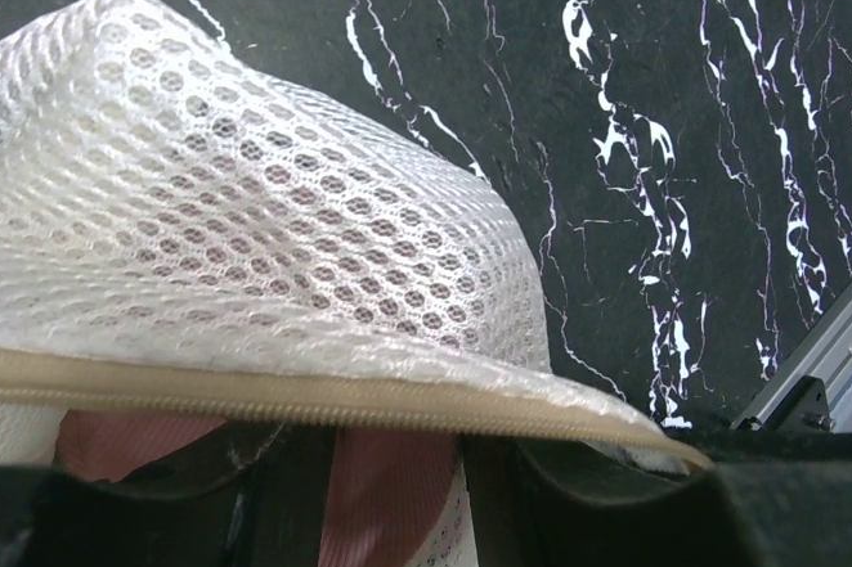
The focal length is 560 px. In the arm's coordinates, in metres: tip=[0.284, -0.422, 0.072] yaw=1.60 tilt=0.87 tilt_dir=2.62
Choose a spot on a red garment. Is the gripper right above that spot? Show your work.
Red garment: pixel (391, 473)
Spot straight below the gripper: (314, 333)
Gap right in the picture ≈ -0.014 m (as if seen from straight overhead; perspective puts the point's pixel right of the landing spot)
Gap up in the picture ≈ -0.017 m
Picture right, in the arm's axes = (cos(yaw), sin(yaw)) = (cos(1.60), sin(1.60)) = (-0.029, 1.000)
Picture up, in the arm's axes = (-sin(yaw), cos(yaw)) = (-1.000, -0.029)
Move = gap right × picture right + gap up × picture up = -0.014 × (-0.029, 1.000) + (-0.017) × (-1.000, -0.029) = (0.017, -0.014) m
Goal = tip + move = (0.284, -0.422) + (0.017, -0.014) = (0.301, -0.436) m
Distance to move = √(0.017² + (-0.014)²) = 0.022 m
Lined up (within 0.02 m)? 0.022 ≥ 0.02, so no
